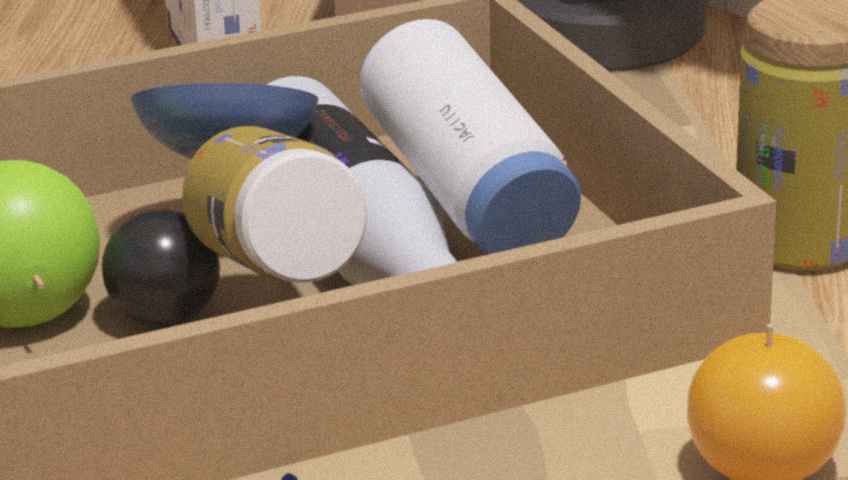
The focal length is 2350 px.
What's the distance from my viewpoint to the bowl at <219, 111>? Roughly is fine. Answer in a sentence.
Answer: The distance from the camera to the bowl at <219, 111> is 113 cm.
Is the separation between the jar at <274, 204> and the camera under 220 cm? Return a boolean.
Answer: true
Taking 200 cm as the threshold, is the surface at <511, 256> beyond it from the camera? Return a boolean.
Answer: false
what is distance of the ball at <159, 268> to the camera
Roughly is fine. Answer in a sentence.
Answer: The picture puts the ball at <159, 268> at a depth of 110 cm.
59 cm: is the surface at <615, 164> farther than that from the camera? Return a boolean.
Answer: true
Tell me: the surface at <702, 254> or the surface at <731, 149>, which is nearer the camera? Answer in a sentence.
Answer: Between the surface at <731, 149> and the surface at <702, 254>, the nearer to the camera turns out to be the surface at <702, 254>.
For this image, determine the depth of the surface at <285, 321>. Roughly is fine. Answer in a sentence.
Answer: Relative to the camera, the surface at <285, 321> sits at a depth of 100 cm.
